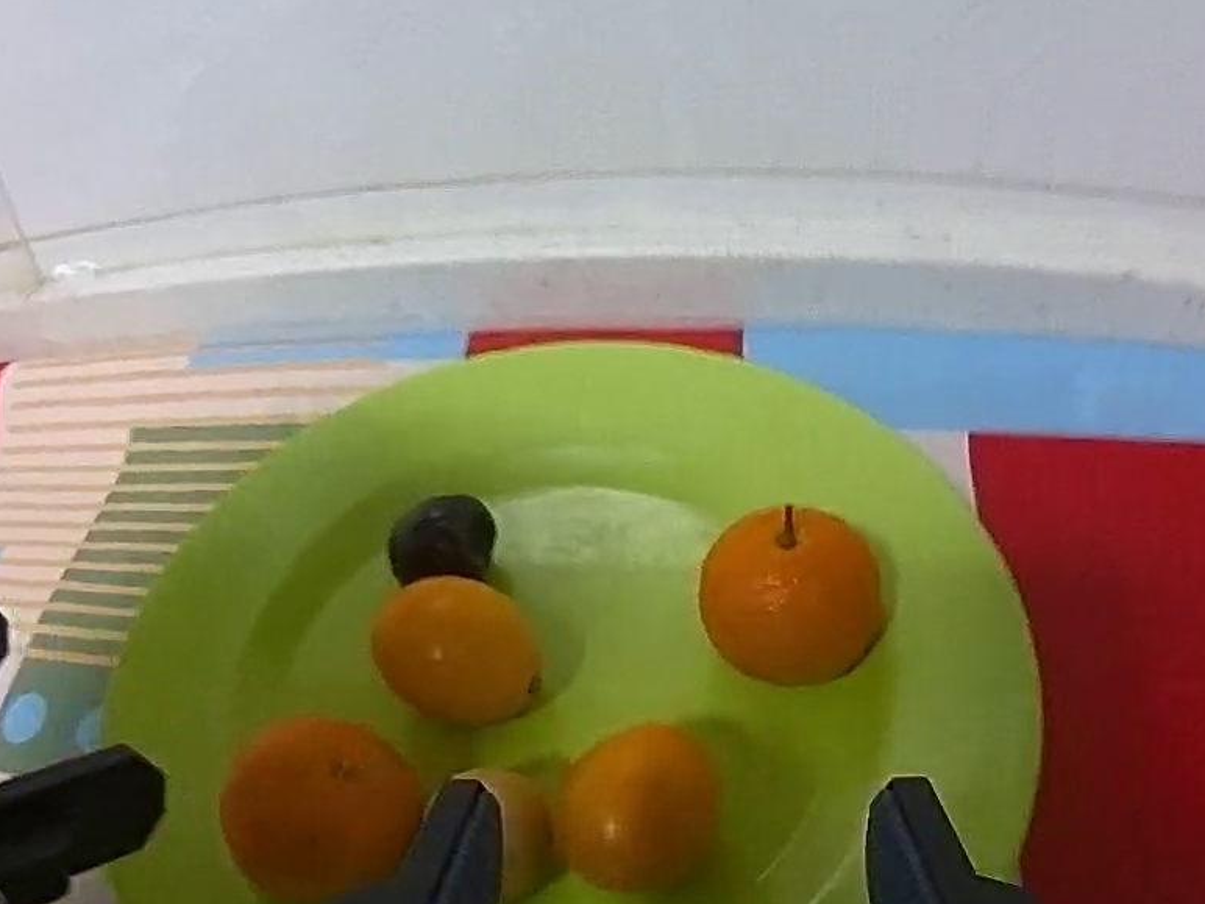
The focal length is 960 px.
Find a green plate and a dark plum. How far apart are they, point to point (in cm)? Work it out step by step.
Green plate: at (921, 533), depth ≈ 22.5 cm
Dark plum: at (440, 540), depth ≈ 22.3 cm
Gap across the image ≈ 11.4 cm
Depth gap = 22.5 − 22.3 = 0.2 cm
Distance = √(gap across the image² + depth gap²) = √(11.4² + 0.2²) = 11.4 cm
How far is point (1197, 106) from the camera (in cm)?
22.5
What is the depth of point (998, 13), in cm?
21.6
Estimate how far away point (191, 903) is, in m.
0.17
